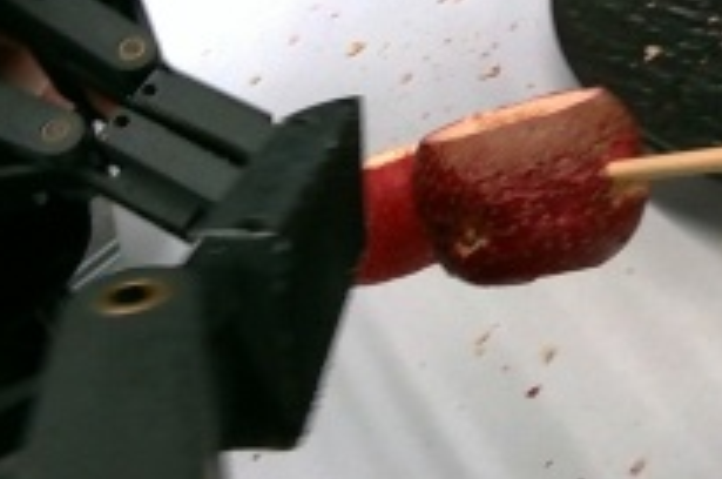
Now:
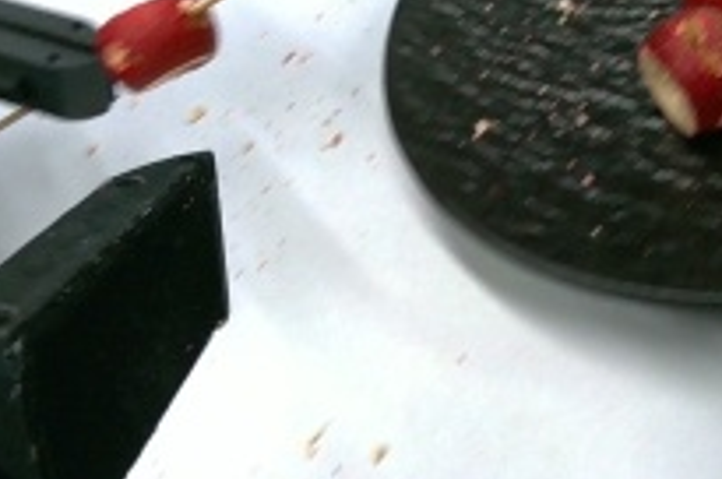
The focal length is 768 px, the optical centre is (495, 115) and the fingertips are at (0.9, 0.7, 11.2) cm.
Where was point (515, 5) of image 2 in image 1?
out of view
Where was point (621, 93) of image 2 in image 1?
out of view
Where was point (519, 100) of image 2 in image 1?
[689, 28]
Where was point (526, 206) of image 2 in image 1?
[703, 121]
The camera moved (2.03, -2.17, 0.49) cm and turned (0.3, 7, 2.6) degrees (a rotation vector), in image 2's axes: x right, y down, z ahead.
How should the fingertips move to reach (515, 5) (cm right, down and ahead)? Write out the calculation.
Match in image 1: out of view, so can't triangulate
Estimated depth ≈ 25.0 cm
Right of the camera = (x - centre x) · depth / focal length = (515 - 495) · 25.0 / 768 = 0.7 cm
Down from the camera = (y - centre y) · depth / focal length = (5 - 115) · 25.0 / 768 = -3.6 cm
From the fingertips = (right, down, depth) - fingertips = (0.7, -3.6, 25.0) - (0.9, 0.7, 11.2) = (-0.2, -4.3, 13.8) cm
Between the fingers? no
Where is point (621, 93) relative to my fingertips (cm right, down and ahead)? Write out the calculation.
Match in image 1: out of view, so can't triangulate
Estimated depth ≈ 21.4 cm
Right of the camera = (x - centre x) · depth / focal length = (621 - 495) · 21.4 / 768 = 3.5 cm
Down from the camera = (y - centre y) · depth / focal length = (93 - 115) · 21.4 / 768 = -0.6 cm
From the fingertips = (right, down, depth) - fingertips = (3.5, -0.6, 21.4) - (0.9, 0.7, 11.2) = (2.6, -1.3, 10.2) cm
Between the fingers? no
